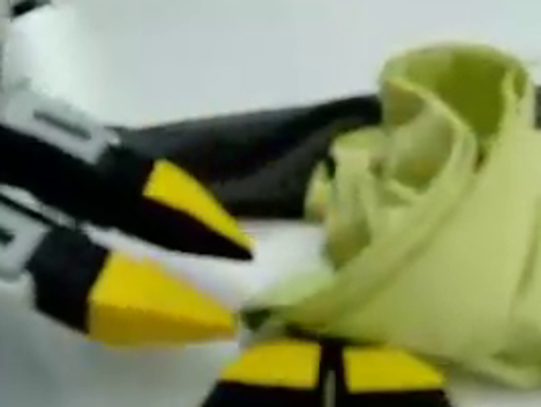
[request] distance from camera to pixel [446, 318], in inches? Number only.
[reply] 4.0
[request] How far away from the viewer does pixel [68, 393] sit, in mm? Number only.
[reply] 142
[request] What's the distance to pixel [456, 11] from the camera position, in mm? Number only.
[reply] 441
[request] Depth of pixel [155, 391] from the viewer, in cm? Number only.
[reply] 14.0
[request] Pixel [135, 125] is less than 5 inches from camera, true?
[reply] Nope
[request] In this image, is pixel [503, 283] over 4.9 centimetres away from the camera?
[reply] Yep
